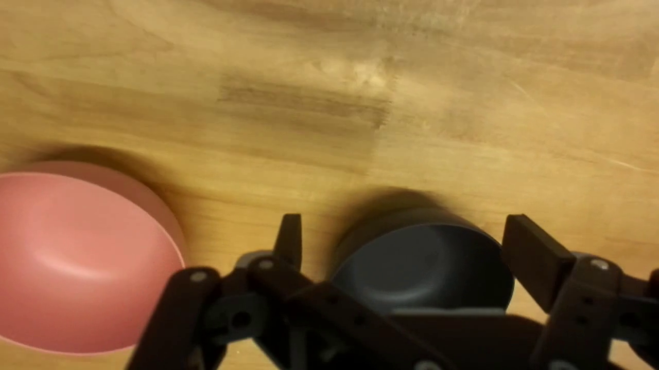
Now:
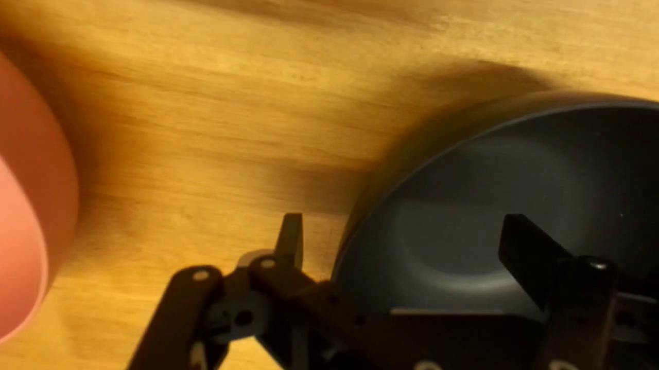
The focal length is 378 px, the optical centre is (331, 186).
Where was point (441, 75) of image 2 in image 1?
[371, 193]
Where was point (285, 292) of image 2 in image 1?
on the gripper
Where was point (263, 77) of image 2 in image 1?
[282, 196]
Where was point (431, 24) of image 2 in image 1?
[365, 172]
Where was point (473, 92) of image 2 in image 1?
[388, 200]
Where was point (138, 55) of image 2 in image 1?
[218, 188]
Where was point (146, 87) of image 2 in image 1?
[220, 202]
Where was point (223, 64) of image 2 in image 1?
[262, 191]
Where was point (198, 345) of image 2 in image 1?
on the gripper
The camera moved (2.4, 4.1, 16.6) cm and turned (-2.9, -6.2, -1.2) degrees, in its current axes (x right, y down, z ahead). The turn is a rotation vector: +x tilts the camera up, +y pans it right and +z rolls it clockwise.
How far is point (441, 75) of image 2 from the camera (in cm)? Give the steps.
In image 1: (371, 193)
Lens distortion: small
With the camera's turn undone = (371, 193) rotated by (2.9, 6.2, 1.2) degrees = (413, 175)
Shift in y = 175 - 75 = 100 px
Pixels from centre = 175 - 186 = -11 px
Depth = (focal length · move down - pixels from centre · move ahead) / shift = (378 · 4.1 - (-11) · 16.6) / 100 = (1549.8 - (-182.6)) / 100 = 1732.4 / 100 = 17.3 cm
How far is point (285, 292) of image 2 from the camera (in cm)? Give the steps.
In image 1: it moves with the camera, so can't triangulate
Depth by eye ≈ 9.9 cm
